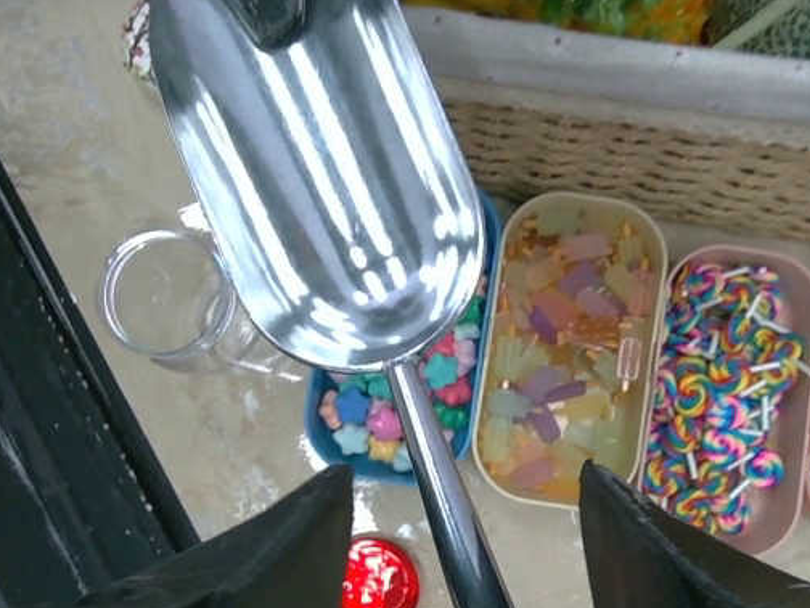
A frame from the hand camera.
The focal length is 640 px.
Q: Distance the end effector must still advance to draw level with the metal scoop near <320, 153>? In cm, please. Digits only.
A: 5.4
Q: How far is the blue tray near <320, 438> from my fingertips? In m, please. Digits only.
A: 0.258
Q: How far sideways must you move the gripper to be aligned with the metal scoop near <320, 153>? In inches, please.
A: 1.3 to the left
